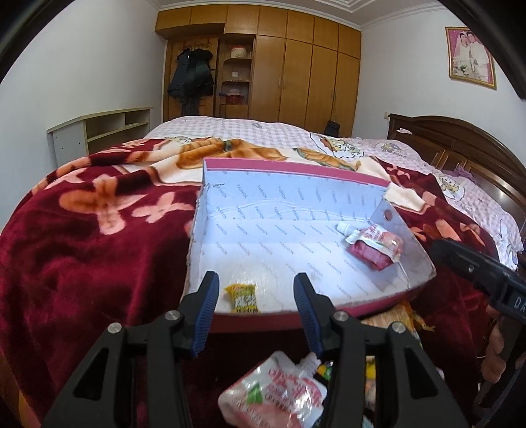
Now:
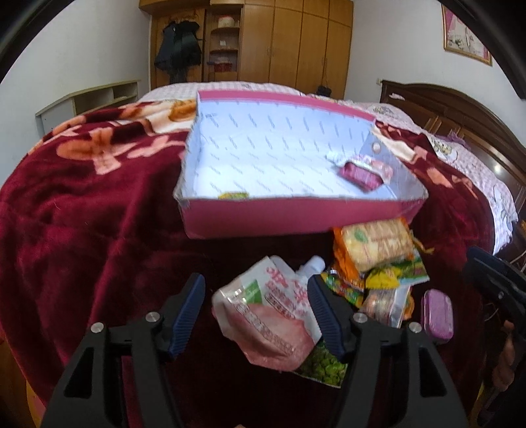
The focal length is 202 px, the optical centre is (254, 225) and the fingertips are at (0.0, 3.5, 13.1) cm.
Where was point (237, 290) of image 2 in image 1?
[240, 392]
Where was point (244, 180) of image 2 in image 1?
[251, 264]
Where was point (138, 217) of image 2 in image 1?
[144, 305]
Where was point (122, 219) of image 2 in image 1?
[128, 303]
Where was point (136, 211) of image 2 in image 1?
[142, 298]
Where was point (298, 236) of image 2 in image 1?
[303, 330]
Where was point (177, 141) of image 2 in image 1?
[183, 204]
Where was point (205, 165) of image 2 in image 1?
[211, 240]
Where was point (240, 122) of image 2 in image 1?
[249, 193]
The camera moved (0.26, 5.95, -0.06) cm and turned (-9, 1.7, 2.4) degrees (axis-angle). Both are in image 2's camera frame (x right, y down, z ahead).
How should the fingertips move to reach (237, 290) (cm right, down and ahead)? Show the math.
Same point in image 1: (240, 392)
Lens distortion: too large to triangulate
Depth ≈ 12.4 cm
Right of the camera ≈ -1.1 cm
Down from the camera ≈ 4.2 cm
From the fingertips = (right, down, depth) − fingertips = (-1.1, 4.2, 12.4) − (0.0, 3.5, 13.1) = (-1.1, 0.7, -0.7) cm
Between the fingers? yes
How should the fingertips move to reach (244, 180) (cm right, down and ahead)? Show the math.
Same point in image 1: (251, 264)
Lens distortion: small
Corrected for the turn = (251, 264) rotated by (9, -1.7, -2.4) degrees = (246, 232)
Parallax in y = 232 − 180 = 52 px
Pixels from centre = 232 − 225 = 7 px
Depth = (focal length × move down − pixels from centre × move ahead) / parallax = (202 × 5.95 − 7 × (-0.06)) / 52 = (1201.9 − (-0.42)) / 52 = 1202.32 / 52 = 23.1 cm
Right of the camera = (x − centre x) × depth / focal length = (244 − 254) × 23.1 / 202 = -1.1 cm
Down from the camera = (y − centre y) × depth / focal length = (180 − 225) × 23.1 / 202 = -5.1 cm
From the fingertips = (right, down, depth) − fingertips = (-1.1, -5.1, 23.1) − (0.0, 3.5, 13.1) = (-1.1, -8.6, 10.0) cm
Between the fingers? no
